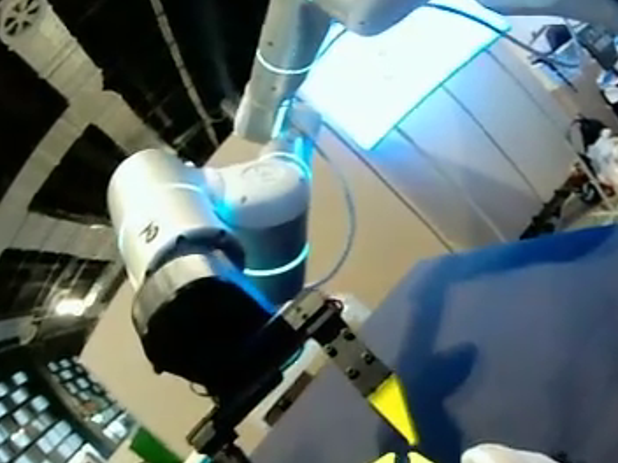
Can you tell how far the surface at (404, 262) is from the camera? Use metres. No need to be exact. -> 2.19 metres.
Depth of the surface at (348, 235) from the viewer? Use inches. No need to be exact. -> 87 inches.
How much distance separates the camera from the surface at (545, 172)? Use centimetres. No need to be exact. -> 231 centimetres.
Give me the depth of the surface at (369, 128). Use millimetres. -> 1958 millimetres.
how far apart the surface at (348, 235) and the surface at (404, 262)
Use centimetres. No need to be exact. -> 38 centimetres.
